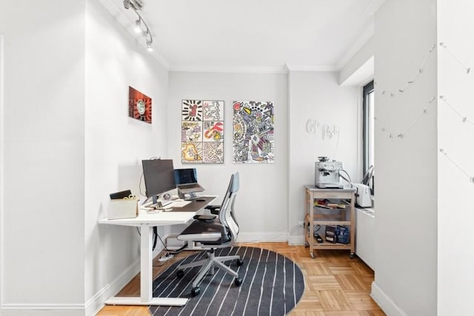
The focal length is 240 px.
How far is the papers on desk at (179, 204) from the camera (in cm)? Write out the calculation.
Edges: (170, 204), (191, 201)
Physical span: about 23.4 cm
Span in the image = sqrt((191 - 170)^2 + (204 - 201)^2) = 21 px
Depth = focal length * physical span / span in the image = 240 * 23.4 / 21 = 267.4 cm
